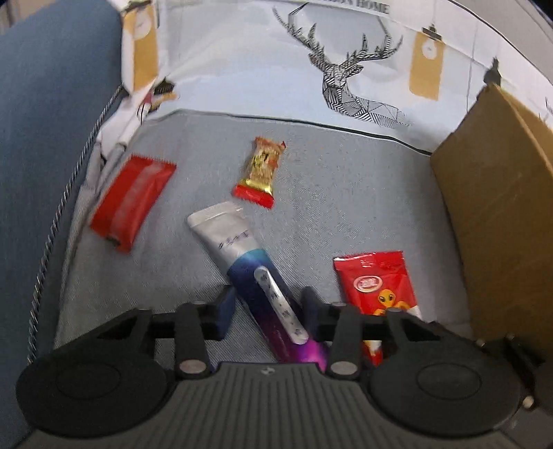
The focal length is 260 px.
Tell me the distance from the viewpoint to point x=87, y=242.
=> 17.2 cm
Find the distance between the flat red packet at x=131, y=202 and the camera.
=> 18.2 cm
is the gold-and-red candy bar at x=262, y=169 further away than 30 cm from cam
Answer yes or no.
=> no
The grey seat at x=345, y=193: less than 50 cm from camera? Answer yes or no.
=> yes
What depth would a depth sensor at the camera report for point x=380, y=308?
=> 16.9 cm
